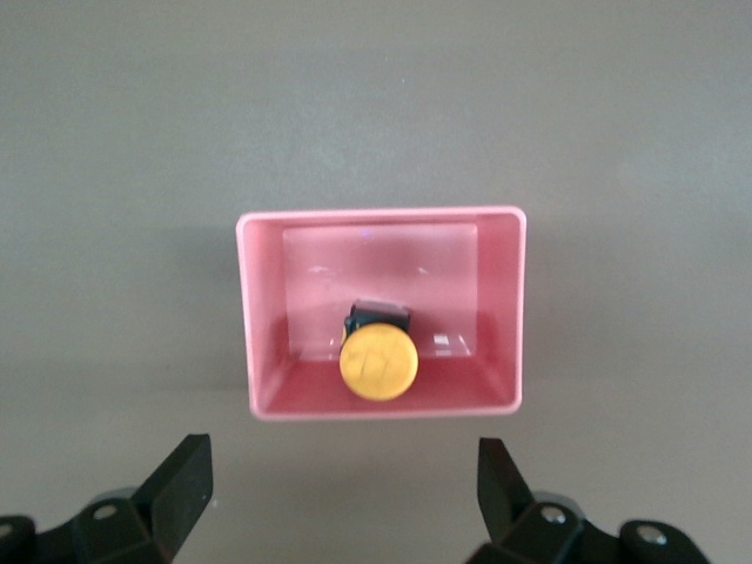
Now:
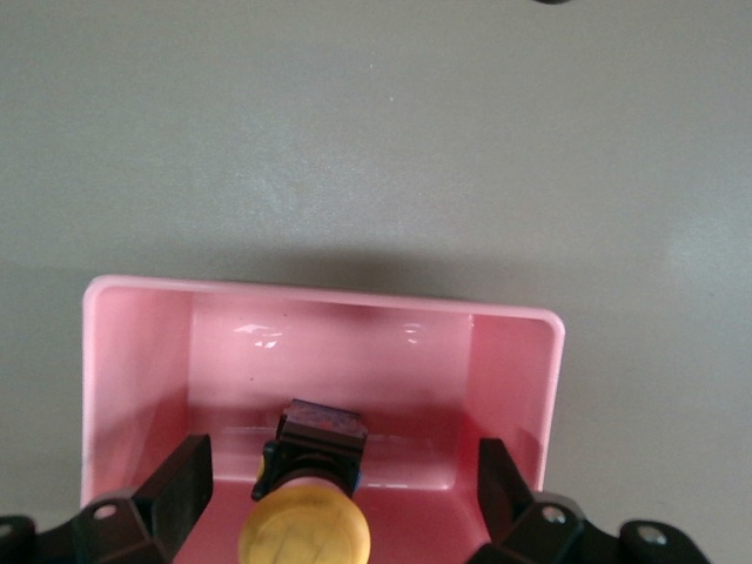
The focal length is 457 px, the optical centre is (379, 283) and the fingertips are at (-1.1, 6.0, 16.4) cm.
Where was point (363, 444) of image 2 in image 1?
[408, 316]
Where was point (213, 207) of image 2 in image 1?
[289, 173]
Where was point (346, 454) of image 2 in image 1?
[397, 321]
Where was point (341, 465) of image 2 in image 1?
[395, 322]
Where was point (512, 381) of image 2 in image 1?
[500, 263]
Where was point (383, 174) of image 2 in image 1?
[403, 135]
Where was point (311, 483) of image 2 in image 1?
[378, 325]
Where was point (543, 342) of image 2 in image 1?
[513, 230]
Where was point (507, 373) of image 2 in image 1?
[496, 259]
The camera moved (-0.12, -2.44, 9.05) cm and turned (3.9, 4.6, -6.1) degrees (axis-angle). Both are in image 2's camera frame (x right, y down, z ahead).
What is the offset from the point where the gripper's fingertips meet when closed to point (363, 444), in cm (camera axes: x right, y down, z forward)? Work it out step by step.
Same point in image 1: (408, 316)
Lens distortion: small
Without the rotation = (408, 316) rotated by (-3.9, -4.6, 6.1) degrees = (366, 348)
Parallax in y = 348 - 444 = -96 px
Pixels from centre = 348 - 283 = 65 px
Depth = (focal length * move down - pixels from centre * move ahead) / parallax = (457 * (-2.44) - 65 * 9.05) / (-96) = (-1115.08 - 588.25) / (-96) = -1703.33 / (-96) = 17.7 cm
Right of the camera = (x - centre x) * depth / focal length = (363 - 379) * 17.7 / 457 = -0.6 cm
Down from the camera = (y - centre y) * depth / focal length = (444 - 283) * 17.7 / 457 = 6.2 cm
Offset = (right, down, depth) - fingertips = (-0.6, 6.2, 17.7) - (-1.1, 6.0, 16.4) = (0.5, 0.2, 1.3) cm
If I closed now, would that point be between the fingertips? maybe
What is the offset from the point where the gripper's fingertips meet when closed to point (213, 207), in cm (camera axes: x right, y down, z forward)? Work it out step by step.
Same point in image 1: (289, 173)
Lens distortion: small
Without the rotation = (289, 173) rotated by (-3.9, -4.6, 6.1) degrees = (263, 193)
Parallax in x = 263 - 213 = 50 px
Pixels from centre = 263 - 379 = -116 px
Depth = (focal length * move right - pixels from centre * move ahead) / parallax = (457 * (-0.12) - (-116) * 9.05) / 50 = (-54.84 - (-1049.8)) / 50 = 994.96 / 50 = 19.9 cm
Right of the camera = (x - centre x) * depth / focal length = (213 - 379) * 19.9 / 457 = -7.2 cm
Down from the camera = (y - centre y) * depth / focal length = (207 - 283) * 19.9 / 457 = -3.3 cm
Offset = (right, down, depth) - fingertips = (-7.2, -3.3, 19.9) - (-1.1, 6.0, 16.4) = (-6.1, -9.3, 3.5) cm
If I closed now, would that point be between the fingertips? no
